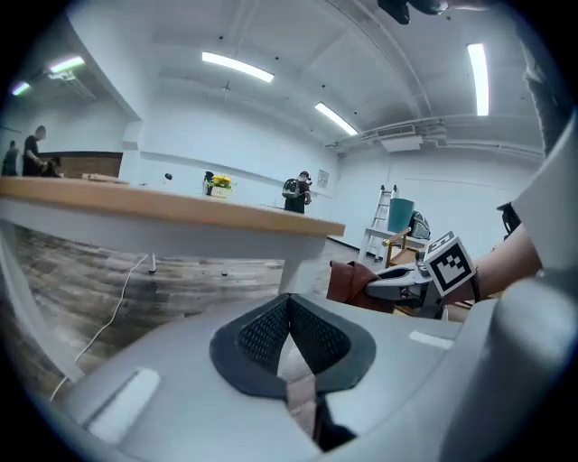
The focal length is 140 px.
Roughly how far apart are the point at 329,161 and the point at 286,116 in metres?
2.03

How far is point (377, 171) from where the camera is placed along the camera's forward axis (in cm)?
328.5

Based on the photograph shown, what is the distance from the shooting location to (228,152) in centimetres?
276.9

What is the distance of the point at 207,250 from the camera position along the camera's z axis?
0.16m

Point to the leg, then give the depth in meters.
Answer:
(295,271), 0.240 meters

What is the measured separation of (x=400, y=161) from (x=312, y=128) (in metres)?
2.47

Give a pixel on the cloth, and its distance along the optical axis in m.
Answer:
(348, 280), 0.244 m

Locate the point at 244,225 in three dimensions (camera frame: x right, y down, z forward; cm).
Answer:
(-5.2, -0.4, 15.8)

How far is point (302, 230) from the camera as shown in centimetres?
20.3

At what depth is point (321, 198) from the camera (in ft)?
14.55

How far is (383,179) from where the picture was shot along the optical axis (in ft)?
10.33

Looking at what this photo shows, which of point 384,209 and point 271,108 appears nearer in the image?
point 271,108

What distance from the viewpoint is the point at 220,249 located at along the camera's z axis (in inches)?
6.50

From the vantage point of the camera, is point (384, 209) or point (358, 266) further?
point (384, 209)

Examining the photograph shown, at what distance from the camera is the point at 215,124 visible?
2415 mm

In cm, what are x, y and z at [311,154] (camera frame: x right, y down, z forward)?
(70.5, -223.5, 381.1)

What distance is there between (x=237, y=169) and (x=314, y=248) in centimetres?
333.7

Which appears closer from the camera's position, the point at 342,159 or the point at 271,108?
the point at 271,108

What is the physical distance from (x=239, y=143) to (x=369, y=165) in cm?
363.9
